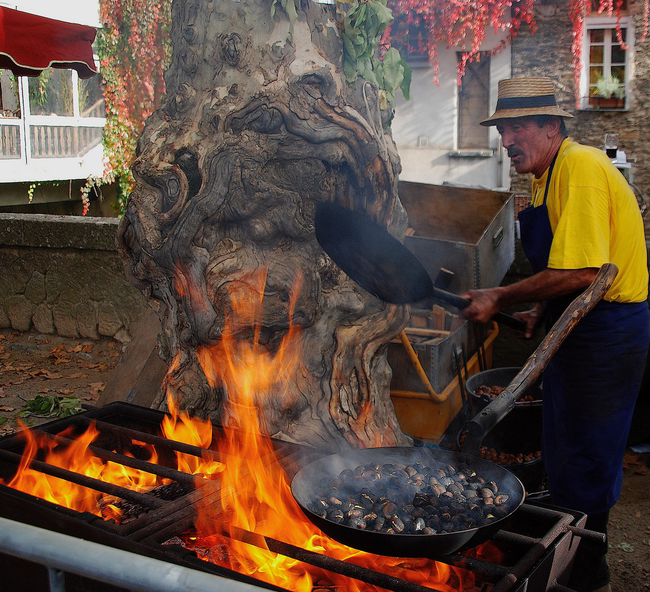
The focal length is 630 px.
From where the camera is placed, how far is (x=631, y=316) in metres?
3.08

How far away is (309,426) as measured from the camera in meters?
3.32

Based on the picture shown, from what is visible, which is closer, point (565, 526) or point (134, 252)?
point (565, 526)

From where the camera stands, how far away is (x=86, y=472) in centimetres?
294

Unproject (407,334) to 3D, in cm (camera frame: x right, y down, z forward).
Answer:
(60, 28, 464)

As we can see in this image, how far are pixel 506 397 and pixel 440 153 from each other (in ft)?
42.9

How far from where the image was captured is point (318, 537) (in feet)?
7.73

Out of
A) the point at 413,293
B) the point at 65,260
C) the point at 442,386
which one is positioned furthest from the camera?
the point at 65,260

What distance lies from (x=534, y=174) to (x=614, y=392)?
1.15 metres

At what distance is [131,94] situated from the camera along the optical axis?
10203mm

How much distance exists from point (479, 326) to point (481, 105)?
10.7 m

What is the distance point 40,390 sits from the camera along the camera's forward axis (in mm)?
6087

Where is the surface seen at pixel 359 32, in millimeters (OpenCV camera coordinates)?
(180, -1369, 3294)

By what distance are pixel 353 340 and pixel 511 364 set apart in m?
2.47

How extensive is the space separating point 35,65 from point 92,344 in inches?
118

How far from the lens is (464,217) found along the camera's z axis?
5382 mm

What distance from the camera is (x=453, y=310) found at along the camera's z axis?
4.05 metres

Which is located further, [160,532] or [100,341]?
[100,341]

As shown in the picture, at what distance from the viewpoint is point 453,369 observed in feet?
14.7

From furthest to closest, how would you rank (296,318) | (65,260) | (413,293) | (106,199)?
(106,199)
(65,260)
(296,318)
(413,293)

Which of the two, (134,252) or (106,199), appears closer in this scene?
(134,252)

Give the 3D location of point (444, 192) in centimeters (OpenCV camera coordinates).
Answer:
(103, -88, 542)

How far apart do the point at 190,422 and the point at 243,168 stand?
1251 millimetres
